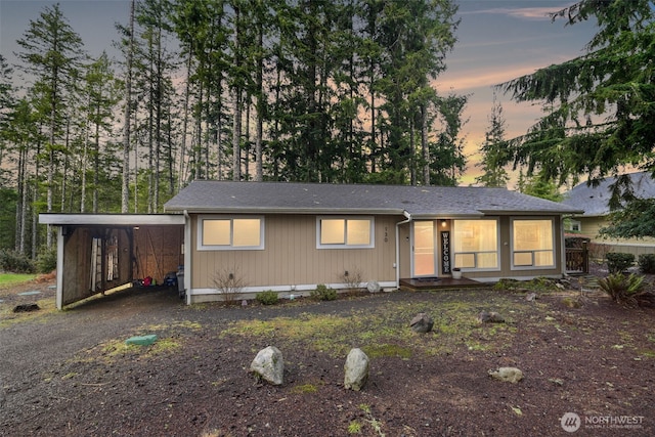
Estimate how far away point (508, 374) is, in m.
3.221
